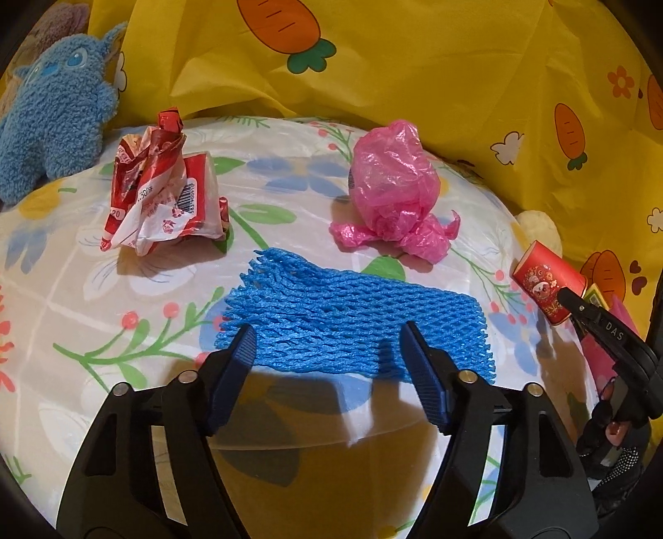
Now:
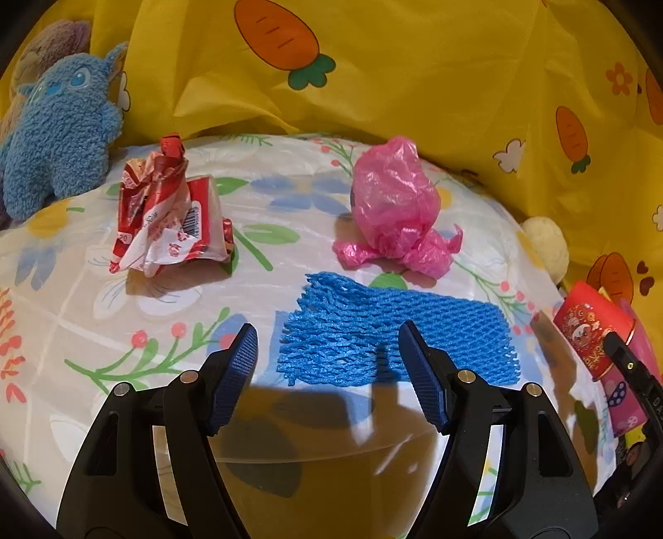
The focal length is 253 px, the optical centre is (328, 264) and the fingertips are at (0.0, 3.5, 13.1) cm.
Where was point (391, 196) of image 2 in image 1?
[392, 177]
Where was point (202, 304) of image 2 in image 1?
[196, 284]
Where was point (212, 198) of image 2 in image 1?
[209, 175]
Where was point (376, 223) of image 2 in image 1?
[375, 204]
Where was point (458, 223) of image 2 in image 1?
[456, 209]
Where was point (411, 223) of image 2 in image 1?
[410, 205]
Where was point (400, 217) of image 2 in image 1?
[399, 198]
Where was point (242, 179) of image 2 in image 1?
[238, 159]
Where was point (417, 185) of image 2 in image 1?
[417, 168]
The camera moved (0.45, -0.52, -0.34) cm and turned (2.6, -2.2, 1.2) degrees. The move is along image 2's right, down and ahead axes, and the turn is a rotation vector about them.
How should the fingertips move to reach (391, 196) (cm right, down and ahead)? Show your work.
Same point in image 1: (392, 177)
Lens distortion: small
Without the rotation = (392, 177) rotated by (-2.6, 2.2, -1.2) degrees = (400, 187)
Parallax in x = 400 - 391 = 9 px, too small to triangulate
Estimated depth ≈ 15.5 cm
Right of the camera ≈ 4.1 cm
Down from the camera ≈ -4.4 cm
Offset = (right, down, depth) - fingertips = (4.1, -4.4, 15.5) - (0.0, 3.5, 13.1) = (4.1, -7.9, 2.4) cm
Is that point where the fingertips would close? no
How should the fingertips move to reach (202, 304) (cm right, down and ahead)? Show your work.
Same point in image 1: (196, 284)
Lens distortion: too large to triangulate
Estimated depth ≈ 14.1 cm
Right of the camera ≈ -7.7 cm
Down from the camera ≈ 2.5 cm
Offset = (right, down, depth) - fingertips = (-7.7, 2.5, 14.1) - (0.0, 3.5, 13.1) = (-7.7, -1.0, 1.0) cm
Is that point where the fingertips would close? no
